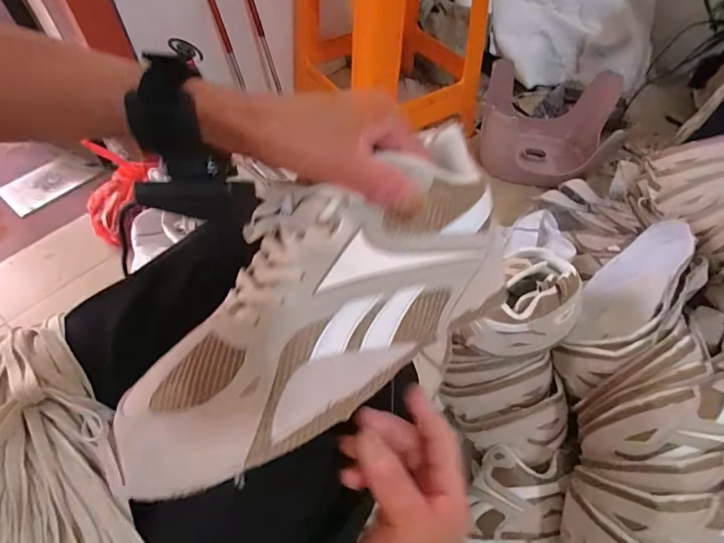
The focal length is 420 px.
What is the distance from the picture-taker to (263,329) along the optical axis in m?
0.224

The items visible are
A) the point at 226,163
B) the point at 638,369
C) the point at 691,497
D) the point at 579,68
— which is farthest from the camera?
the point at 579,68

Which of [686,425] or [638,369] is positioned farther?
[638,369]

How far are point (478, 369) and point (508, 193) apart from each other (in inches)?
20.32

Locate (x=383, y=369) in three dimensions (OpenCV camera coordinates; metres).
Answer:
(0.012, 0.055, 0.236)

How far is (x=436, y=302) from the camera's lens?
235mm

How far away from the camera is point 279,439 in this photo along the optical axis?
0.214 meters

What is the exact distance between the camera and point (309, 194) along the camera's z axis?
0.245 m

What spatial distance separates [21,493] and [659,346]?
0.607 meters

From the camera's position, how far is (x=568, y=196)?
841mm

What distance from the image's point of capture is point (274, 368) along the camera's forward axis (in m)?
0.219

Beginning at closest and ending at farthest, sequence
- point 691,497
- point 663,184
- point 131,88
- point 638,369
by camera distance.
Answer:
point 131,88 → point 691,497 → point 638,369 → point 663,184

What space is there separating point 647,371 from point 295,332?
44.3 cm

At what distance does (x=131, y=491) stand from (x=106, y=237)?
0.755m

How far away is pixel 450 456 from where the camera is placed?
23.5 cm

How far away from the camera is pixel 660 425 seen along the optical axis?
426 millimetres

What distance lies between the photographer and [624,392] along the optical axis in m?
0.477

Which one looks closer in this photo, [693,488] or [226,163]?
[226,163]

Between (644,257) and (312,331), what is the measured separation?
24.40 inches

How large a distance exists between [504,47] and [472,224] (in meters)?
1.138

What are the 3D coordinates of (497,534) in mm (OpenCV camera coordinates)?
(169, 328, 526)

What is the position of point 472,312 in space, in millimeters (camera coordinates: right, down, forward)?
(64, 24, 246)

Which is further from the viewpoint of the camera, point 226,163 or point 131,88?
point 226,163
